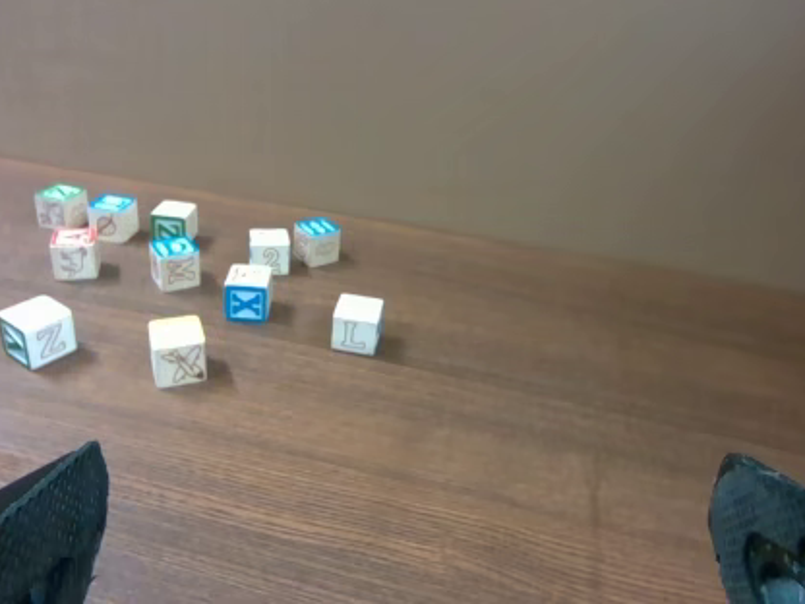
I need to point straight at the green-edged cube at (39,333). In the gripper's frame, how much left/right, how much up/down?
Left 221 mm and down 126 mm.
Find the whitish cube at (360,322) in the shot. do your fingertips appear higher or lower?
Lower.
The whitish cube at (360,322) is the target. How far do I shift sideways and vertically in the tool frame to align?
Left 35 mm and down 145 mm.
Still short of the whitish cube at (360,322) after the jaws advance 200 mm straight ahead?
Yes.
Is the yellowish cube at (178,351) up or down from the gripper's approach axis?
Down.
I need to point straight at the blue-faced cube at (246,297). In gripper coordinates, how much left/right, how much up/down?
Left 118 mm and down 141 mm.
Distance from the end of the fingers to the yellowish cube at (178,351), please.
308 mm.
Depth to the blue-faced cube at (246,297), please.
444 mm.
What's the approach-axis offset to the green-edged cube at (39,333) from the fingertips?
243 mm.
